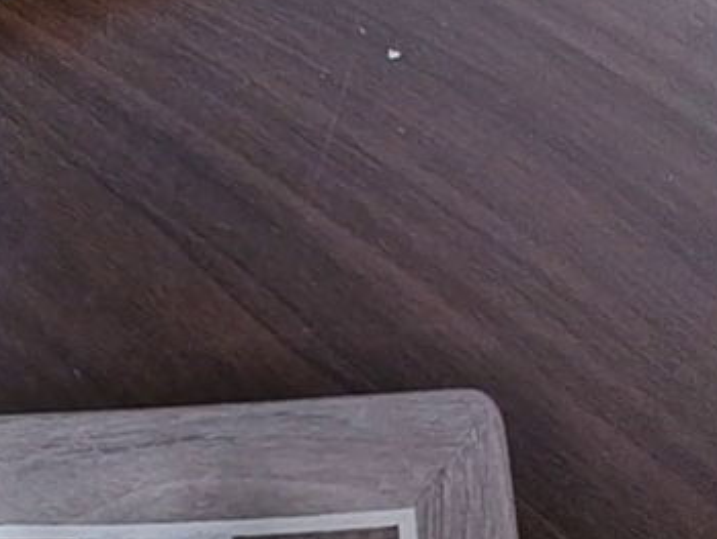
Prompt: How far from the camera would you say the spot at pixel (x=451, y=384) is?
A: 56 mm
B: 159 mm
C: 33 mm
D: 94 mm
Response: B

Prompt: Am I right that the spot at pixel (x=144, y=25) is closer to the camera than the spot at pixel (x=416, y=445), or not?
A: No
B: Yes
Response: A

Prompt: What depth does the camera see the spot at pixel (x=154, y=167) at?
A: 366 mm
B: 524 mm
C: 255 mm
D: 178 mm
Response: D

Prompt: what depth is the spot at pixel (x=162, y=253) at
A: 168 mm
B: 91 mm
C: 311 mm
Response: A

